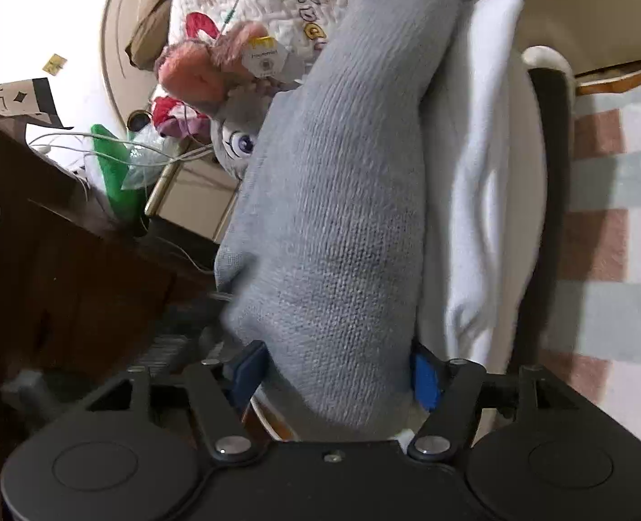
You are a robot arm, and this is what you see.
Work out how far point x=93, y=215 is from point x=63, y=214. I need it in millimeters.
155 millimeters

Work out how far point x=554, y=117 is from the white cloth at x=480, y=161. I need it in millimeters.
183 millimeters

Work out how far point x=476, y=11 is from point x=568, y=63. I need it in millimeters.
273 millimeters

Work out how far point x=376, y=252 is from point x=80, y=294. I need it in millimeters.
484 millimeters

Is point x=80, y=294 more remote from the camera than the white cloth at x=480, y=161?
yes

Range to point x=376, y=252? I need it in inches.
4.9 inches

